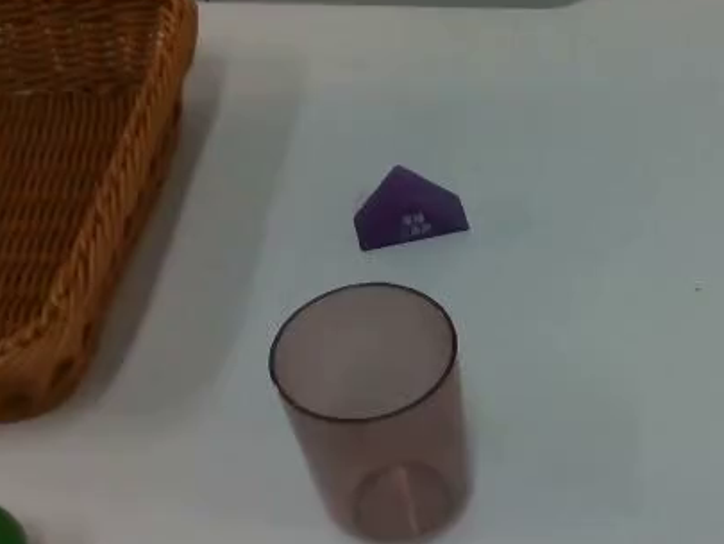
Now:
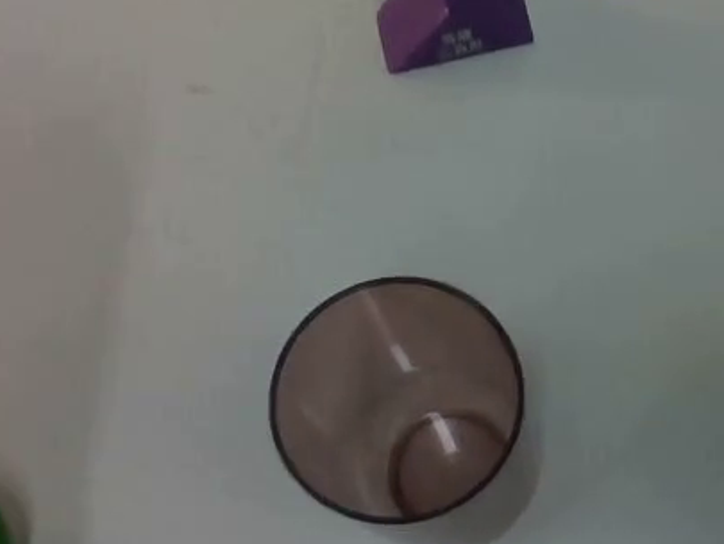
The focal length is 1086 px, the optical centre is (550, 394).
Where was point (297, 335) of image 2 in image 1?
[295, 317]
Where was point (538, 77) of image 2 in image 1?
[474, 250]
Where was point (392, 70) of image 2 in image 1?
[364, 249]
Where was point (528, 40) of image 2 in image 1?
[465, 227]
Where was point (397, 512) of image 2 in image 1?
[359, 530]
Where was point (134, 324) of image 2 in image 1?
[150, 413]
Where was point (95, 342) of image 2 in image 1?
[116, 426]
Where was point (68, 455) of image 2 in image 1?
[85, 504]
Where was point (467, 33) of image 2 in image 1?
[420, 216]
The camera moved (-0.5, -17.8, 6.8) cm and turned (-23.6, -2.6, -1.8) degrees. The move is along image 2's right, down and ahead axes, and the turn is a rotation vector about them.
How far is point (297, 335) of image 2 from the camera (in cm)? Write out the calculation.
Same point in image 1: (295, 317)
Lens distortion: small
Corrected for the turn = (295, 317) rotated by (23.6, 2.6, 1.8) degrees = (329, -180)
Disparity in y = -180 - 335 = -515 px
Pixels from centre = -180 - 394 = -574 px
Depth = (focal length * move down - pixels from centre * move ahead) / disparity = (1086 * (-17.8) - (-574) * 6.8) / (-515) = (-19330.8 - (-3903.2)) / (-515) = -15427.6 / (-515) = 30.0 cm
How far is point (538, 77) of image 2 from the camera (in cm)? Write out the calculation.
Same point in image 1: (474, 250)
Lens distortion: small
Corrected for the turn = (474, 250) rotated by (23.6, 2.6, 1.8) degrees = (529, -264)
Disparity in y = -264 - 77 = -341 px
Pixels from centre = -264 - 394 = -658 px
Depth = (focal length * move down - pixels from centre * move ahead) / disparity = (1086 * (-17.8) - (-658) * 6.8) / (-341) = (-19330.8 - (-4474.4)) / (-341) = -14856.4 / (-341) = 43.6 cm
